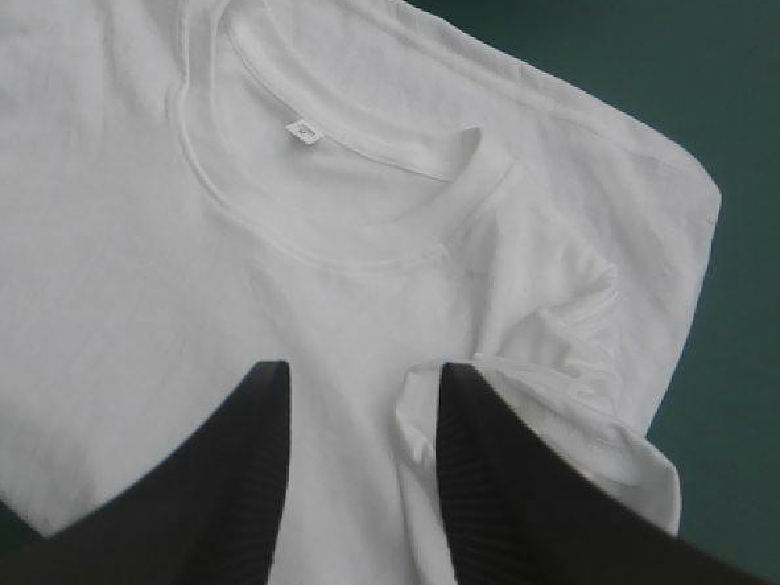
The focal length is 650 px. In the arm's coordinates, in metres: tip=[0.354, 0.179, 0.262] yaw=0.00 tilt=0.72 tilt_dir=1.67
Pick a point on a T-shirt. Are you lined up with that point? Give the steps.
T-shirt: at (198, 214)
Spot straight below the gripper: (389, 449)
Gap right in the picture ≈ -0.095 m
Gap up in the picture ≈ 0.110 m
Picture right, in the arm's axes = (cos(yaw), sin(yaw)) = (cos(0.00), sin(0.00)) = (1.000, 0.000)
Picture up, in the arm's axes = (-sin(yaw), cos(yaw)) = (0.000, 1.000)
Move = gap right * picture right + gap up * picture up = -0.095 * (1.000, 0.000) + 0.110 * (0.000, 1.000) = (-0.095, 0.110) m
Goal = tip + move = (0.354, 0.179) + (-0.095, 0.110) = (0.259, 0.289) m
Length of the move = sqrt((-0.095)^2 + 0.110^2) = 0.145 m
Lined up (within 0.02 m)? 0.145 >= 0.02, so no
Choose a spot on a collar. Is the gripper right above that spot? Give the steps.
Collar: at (347, 244)
Spot straight below the gripper: (389, 449)
Gap right in the picture ≈ -0.020 m
Gap up in the picture ≈ 0.094 m
Picture right, in the arm's axes = (cos(yaw), sin(yaw)) = (cos(0.00), sin(0.00)) = (1.000, 0.000)
Picture up, in the arm's axes = (-sin(yaw), cos(yaw)) = (0.000, 1.000)
Move = gap right * picture right + gap up * picture up = -0.020 * (1.000, 0.000) + 0.094 * (0.000, 1.000) = (-0.020, 0.094) m
Goal = tip + move = (0.354, 0.179) + (-0.020, 0.094) = (0.334, 0.273) m
Length of the move = sqrt((-0.020)^2 + 0.094^2) = 0.096 m
Lined up (within 0.02 m)? 0.096 >= 0.02, so no
